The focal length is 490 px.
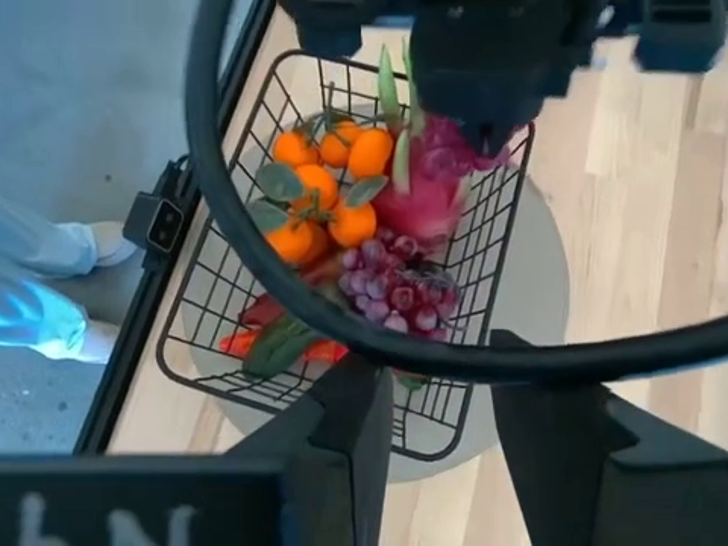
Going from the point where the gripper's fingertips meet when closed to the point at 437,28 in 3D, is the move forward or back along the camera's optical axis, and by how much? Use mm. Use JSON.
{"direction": "forward", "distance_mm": 62}

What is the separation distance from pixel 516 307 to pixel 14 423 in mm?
1348

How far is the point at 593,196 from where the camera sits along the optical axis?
1.636 ft

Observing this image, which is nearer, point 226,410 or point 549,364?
point 549,364

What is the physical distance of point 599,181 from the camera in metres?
0.503

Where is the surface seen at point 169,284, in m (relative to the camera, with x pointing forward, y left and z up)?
(0.497, 0.194, -0.011)

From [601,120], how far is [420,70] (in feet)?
1.425

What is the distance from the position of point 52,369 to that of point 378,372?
1475 mm

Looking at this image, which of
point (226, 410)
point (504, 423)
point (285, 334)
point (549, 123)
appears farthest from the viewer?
point (549, 123)

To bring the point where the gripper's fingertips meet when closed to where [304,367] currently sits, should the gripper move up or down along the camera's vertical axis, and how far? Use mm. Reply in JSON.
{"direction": "down", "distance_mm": 70}

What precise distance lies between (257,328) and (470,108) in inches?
12.73

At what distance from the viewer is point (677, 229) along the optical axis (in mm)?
486

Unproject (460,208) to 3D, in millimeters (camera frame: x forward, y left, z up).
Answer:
(440, -87, 58)

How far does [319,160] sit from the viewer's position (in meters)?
0.427

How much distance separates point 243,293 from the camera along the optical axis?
1.584 feet

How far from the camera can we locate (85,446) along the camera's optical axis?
1.488ft

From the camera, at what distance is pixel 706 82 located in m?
0.527

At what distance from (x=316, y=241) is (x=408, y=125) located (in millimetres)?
124

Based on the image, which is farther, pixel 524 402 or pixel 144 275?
pixel 144 275

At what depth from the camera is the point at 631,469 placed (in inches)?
2.08

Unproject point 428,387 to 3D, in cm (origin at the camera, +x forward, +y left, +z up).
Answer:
(45.4, -6.0, -10.6)

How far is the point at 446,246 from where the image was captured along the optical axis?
1.591 ft

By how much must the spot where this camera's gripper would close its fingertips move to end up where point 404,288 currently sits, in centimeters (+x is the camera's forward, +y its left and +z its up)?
(25.3, -1.5, 0.6)

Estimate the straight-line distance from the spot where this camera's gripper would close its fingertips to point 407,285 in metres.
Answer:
0.262

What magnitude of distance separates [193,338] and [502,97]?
0.386m

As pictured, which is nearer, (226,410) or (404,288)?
(404,288)

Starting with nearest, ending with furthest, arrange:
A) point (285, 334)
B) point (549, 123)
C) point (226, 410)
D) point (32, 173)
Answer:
1. point (285, 334)
2. point (226, 410)
3. point (549, 123)
4. point (32, 173)
